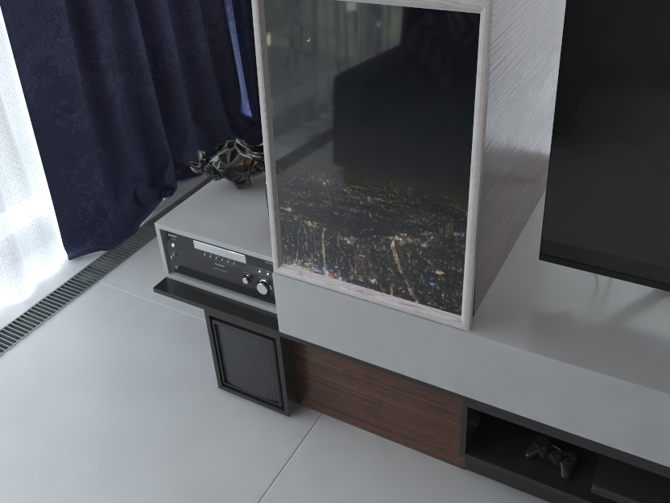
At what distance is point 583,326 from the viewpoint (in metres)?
1.54

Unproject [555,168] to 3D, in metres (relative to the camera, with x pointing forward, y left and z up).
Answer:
(1.46, -0.45, 0.17)

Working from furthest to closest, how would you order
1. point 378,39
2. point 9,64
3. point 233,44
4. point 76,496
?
point 233,44
point 9,64
point 76,496
point 378,39

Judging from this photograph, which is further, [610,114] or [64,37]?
[64,37]

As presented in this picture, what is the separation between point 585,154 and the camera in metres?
1.41

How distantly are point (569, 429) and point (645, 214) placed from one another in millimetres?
479

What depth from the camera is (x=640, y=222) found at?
56.5 inches

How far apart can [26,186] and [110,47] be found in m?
0.62

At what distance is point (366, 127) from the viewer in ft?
4.69

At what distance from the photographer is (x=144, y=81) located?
2767 mm

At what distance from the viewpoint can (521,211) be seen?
1.79 m

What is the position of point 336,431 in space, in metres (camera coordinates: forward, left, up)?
(2.00, 0.00, -0.49)

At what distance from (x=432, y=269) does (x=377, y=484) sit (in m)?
0.64

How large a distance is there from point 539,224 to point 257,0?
0.94 metres

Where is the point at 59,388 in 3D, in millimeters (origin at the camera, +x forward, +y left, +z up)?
(2187, 830, -412)

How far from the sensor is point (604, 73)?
1309 millimetres

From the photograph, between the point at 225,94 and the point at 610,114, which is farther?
the point at 225,94

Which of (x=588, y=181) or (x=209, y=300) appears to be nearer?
(x=588, y=181)

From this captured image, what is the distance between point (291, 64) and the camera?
4.73ft

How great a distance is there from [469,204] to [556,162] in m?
0.22

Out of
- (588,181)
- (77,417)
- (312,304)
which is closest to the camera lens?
(588,181)

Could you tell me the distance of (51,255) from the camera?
2674 millimetres

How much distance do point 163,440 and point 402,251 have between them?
0.93m
